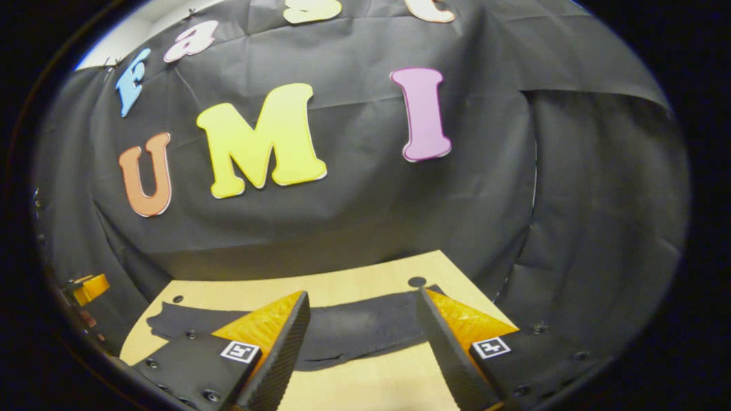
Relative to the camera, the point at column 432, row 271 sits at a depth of 591 millimetres.
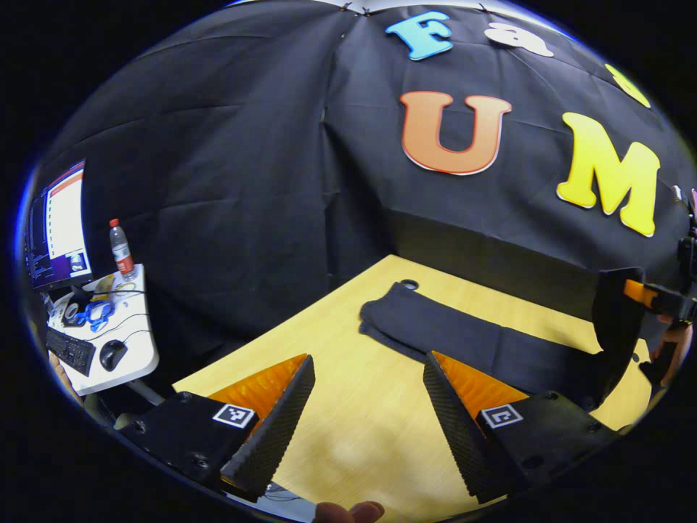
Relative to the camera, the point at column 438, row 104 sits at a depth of 477 millimetres.
